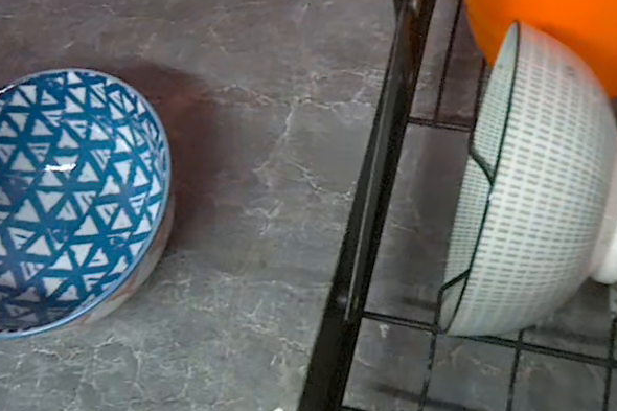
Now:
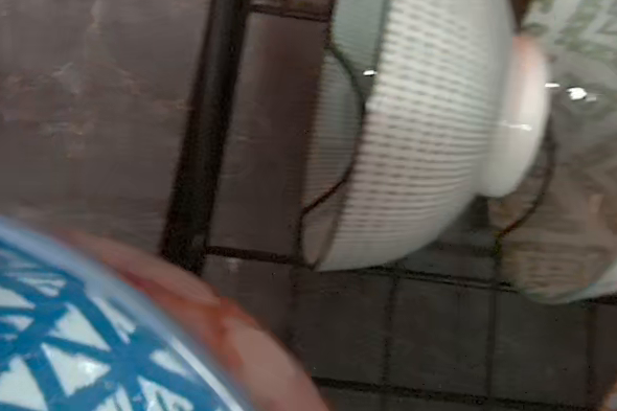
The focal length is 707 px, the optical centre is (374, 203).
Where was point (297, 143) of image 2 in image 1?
[442, 232]
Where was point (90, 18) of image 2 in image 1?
[283, 127]
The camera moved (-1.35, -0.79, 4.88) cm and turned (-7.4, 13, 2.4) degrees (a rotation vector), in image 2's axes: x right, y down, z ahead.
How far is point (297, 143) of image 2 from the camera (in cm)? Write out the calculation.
In image 1: (442, 232)
Lens distortion: small
Corrected for the turn = (442, 232) rotated by (7.4, -13, -2.4) degrees = (280, 141)
Parallax in x = 280 - 297 = -17 px
Pixels from centre = 280 - 374 = -94 px
Depth = (focal length * move right - pixels from centre * move ahead) / parallax = (707 * (-1.35) - (-94) * 4.88) / (-17) = (-954.45 - (-458.72)) / (-17) = -495.73 / (-17) = 29.2 cm
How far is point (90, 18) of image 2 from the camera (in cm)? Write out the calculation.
In image 1: (283, 127)
Lens distortion: small, but non-square pixels can throw off triangulation
Depth: about 28.8 cm
